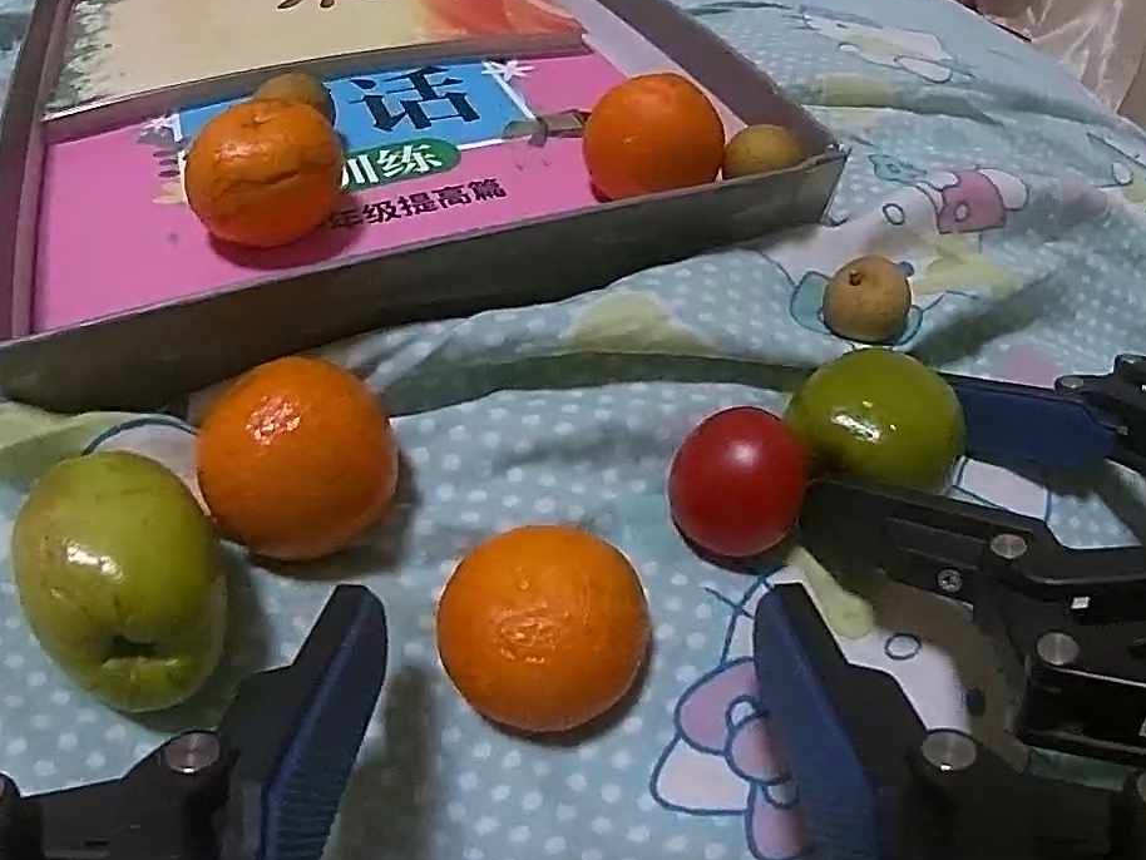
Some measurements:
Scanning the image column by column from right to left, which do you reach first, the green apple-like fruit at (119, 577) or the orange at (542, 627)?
the orange
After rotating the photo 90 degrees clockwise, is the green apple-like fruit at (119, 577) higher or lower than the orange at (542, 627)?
higher
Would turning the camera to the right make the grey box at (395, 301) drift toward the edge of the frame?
yes
